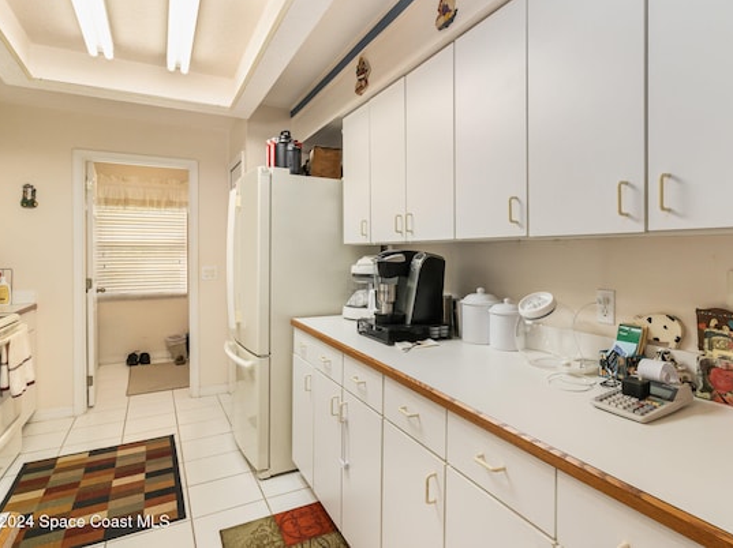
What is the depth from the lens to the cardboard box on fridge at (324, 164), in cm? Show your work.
Edge pixels: (307, 162), (342, 162)
True size parallel to the image plane ≈ 22.6 cm
Size in pixels = 342 - 307 = 35 px
Focal length ≈ 430 px
Distance = focal length · true size / size in pixels = 430 · 22.6 / 35 = 277.7 cm
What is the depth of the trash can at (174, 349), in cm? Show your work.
Edge pixels: (176, 334), (176, 364)
True size parallel to the image plane ≈ 35.9 cm
Size in pixels = 364 - 334 = 30 px
Distance = focal length · true size / size in pixels = 430 · 35.9 / 30 = 514.6 cm
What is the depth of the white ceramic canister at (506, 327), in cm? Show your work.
Edge pixels: (504, 298), (505, 351)
True size parallel to the image plane ≈ 20.8 cm
Size in pixels = √((505 - 504)² + (351 - 298)²) = 53 px
Distance = focal length · true size / size in pixels = 430 · 20.8 / 53 = 168.8 cm
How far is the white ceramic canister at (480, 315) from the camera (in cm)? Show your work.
Edge pixels: (479, 287), (478, 344)
True size parallel to the image plane ≈ 24.5 cm
Size in pixels = √((479 - 478)² + (344 - 287)²) = 57 px
Distance = focal length · true size / size in pixels = 430 · 24.5 / 57 = 184.8 cm
